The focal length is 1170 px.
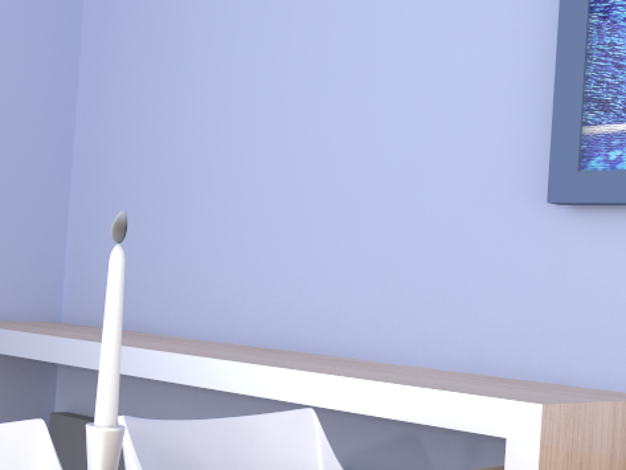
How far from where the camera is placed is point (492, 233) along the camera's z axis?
251 centimetres

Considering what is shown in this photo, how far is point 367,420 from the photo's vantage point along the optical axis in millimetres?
2680

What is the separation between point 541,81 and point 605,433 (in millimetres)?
766

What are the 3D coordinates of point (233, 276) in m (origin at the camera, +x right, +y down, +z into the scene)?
(-0.20, 0.10, 2.98)

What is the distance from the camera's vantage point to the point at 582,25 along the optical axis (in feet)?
7.67

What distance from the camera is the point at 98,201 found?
335cm

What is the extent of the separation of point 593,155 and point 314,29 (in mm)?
845

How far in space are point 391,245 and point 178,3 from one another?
99cm

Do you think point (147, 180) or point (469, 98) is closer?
point (469, 98)

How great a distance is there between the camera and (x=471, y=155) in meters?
2.56

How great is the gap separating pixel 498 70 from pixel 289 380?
2.67 ft

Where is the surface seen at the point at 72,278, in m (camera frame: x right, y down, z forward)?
(-0.71, 0.13, 3.40)

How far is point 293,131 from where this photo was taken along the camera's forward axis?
9.47 ft

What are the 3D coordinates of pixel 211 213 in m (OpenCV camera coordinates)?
(-0.27, -0.06, 3.05)

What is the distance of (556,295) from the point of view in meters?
2.41

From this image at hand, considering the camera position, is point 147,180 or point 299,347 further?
point 147,180

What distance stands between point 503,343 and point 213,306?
84 centimetres

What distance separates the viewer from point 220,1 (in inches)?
121

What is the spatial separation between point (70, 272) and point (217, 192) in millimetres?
632

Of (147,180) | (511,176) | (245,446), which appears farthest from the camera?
(147,180)

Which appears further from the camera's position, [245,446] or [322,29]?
[322,29]

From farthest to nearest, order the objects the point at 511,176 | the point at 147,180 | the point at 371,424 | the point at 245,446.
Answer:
the point at 147,180, the point at 371,424, the point at 511,176, the point at 245,446

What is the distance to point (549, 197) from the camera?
2.35 m
